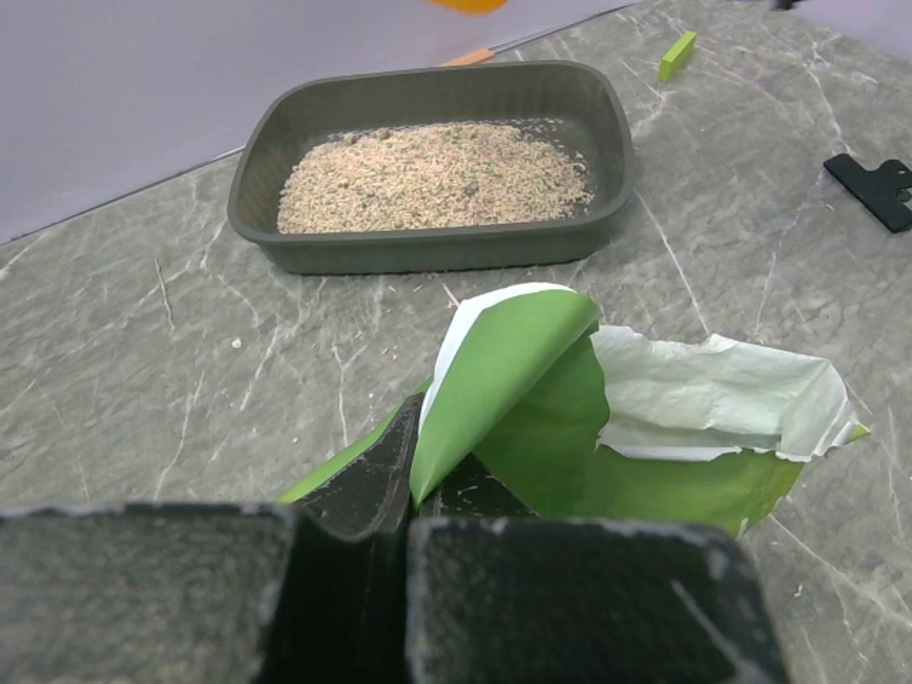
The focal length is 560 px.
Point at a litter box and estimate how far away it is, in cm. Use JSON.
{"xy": [565, 96], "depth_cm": 58.8}
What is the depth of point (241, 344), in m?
0.47
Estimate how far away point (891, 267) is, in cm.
45.3
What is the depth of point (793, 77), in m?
0.63
